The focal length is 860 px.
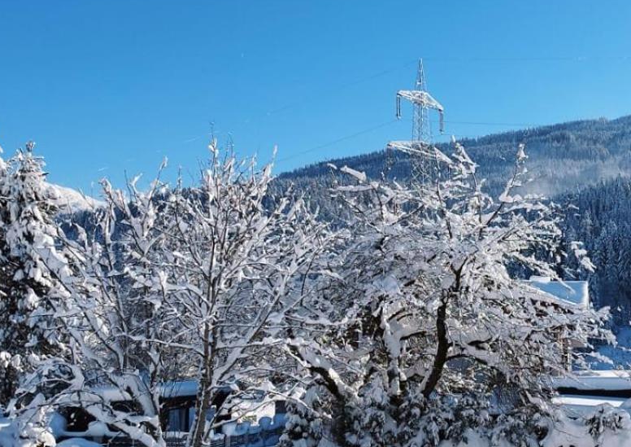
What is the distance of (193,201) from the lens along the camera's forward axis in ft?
69.7

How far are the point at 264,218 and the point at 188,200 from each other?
2579 millimetres

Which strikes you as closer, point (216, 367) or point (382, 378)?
point (216, 367)

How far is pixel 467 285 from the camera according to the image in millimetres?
21457

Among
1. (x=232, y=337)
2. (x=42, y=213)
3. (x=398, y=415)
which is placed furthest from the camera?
(x=42, y=213)

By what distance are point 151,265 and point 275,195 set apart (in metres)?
3.96

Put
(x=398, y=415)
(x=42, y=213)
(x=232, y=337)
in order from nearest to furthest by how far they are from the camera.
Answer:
(x=232, y=337)
(x=398, y=415)
(x=42, y=213)

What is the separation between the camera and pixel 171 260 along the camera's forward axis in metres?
19.1

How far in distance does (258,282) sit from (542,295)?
7501 mm

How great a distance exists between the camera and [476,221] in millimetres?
21976

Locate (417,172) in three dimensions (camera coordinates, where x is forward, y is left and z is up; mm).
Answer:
(24974, -2976, 1483)

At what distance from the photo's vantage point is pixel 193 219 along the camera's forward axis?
20.2 meters

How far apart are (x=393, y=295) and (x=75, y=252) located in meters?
7.47

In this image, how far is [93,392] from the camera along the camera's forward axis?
62.2ft

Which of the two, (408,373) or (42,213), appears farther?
(42,213)

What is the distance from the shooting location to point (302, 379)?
19901 mm

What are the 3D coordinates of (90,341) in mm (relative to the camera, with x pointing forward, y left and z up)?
(24456, 5934, -3139)

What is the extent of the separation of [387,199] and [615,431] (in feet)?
27.4

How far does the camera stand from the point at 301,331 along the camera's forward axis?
2017cm

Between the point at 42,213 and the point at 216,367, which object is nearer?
the point at 216,367

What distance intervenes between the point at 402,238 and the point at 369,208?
5.89ft

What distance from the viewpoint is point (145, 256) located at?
785 inches

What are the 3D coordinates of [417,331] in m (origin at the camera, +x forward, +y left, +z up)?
(22.94, -2.72, -2.87)
